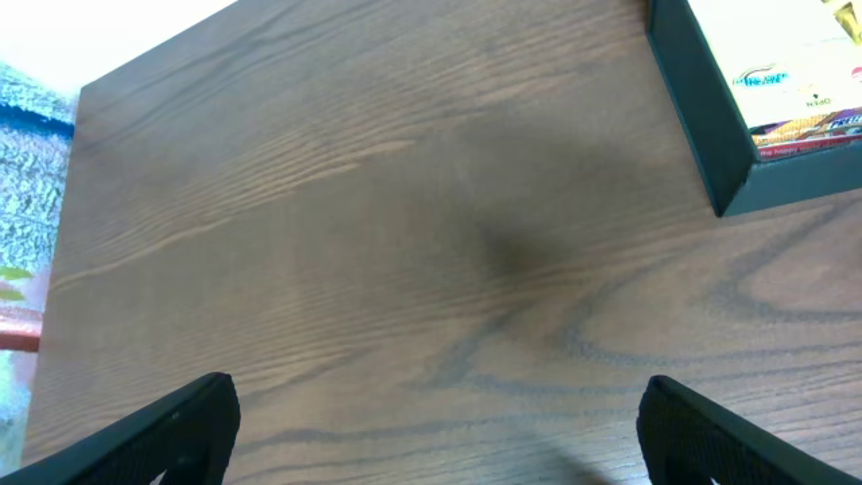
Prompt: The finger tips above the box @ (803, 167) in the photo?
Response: Nope.

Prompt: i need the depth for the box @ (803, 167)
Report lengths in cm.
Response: Estimated at 25.4 cm.

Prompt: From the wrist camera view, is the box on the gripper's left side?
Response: nope

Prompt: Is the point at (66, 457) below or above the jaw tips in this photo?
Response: The point at (66, 457) appears below the jaw tips in the photo.

